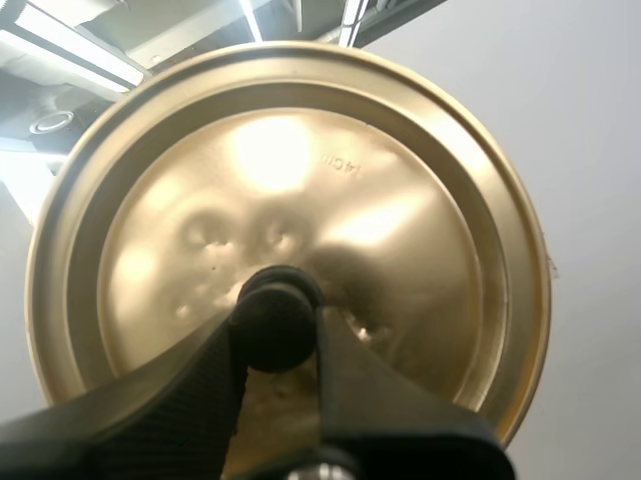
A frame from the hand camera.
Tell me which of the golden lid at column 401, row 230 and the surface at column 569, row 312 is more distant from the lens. My answer is the surface at column 569, row 312.
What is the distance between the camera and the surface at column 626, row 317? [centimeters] About 38.6 centimeters from the camera.
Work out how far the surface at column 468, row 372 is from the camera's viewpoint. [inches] Its depth is about 5.8 inches.
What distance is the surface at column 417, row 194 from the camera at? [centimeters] Roughly 14.7 centimeters from the viewpoint.
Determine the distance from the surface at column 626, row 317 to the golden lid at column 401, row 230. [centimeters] Just about 37.1 centimeters.
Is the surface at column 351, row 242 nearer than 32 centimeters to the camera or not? Yes.
